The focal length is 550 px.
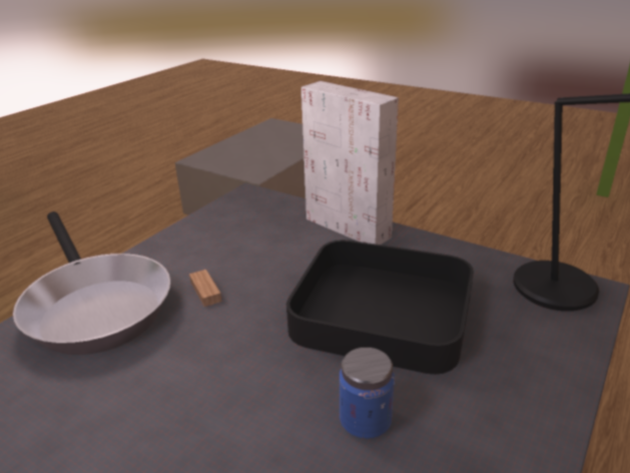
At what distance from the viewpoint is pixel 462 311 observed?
0.885 metres

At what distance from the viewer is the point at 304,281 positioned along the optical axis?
0.897 m

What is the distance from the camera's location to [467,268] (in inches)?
36.02

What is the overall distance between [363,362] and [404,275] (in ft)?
1.146

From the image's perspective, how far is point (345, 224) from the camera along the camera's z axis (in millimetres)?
1099

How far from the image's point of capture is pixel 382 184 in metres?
1.010

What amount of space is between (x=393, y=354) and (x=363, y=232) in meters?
0.346

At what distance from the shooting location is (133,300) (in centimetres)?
93.4

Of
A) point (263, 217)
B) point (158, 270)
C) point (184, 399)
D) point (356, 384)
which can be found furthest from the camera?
point (263, 217)

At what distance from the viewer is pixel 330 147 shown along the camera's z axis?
104.4 cm

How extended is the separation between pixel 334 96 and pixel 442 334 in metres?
0.459

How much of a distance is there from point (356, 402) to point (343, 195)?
0.508 metres

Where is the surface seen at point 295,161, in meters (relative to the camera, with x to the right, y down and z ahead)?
(-0.102, -0.401, 2.935)

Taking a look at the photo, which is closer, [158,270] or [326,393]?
[326,393]

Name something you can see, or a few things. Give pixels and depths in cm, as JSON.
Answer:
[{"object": "pan", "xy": [91, 300], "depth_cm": 93.8}, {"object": "block", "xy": [205, 288], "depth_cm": 93.3}, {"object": "box", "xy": [350, 159], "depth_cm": 102.0}, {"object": "jar", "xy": [366, 392], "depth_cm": 63.6}]

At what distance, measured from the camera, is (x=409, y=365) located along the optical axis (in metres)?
0.773

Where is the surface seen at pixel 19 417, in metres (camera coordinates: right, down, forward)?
(-0.391, 0.239, 0.722)

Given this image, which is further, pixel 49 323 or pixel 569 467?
pixel 49 323
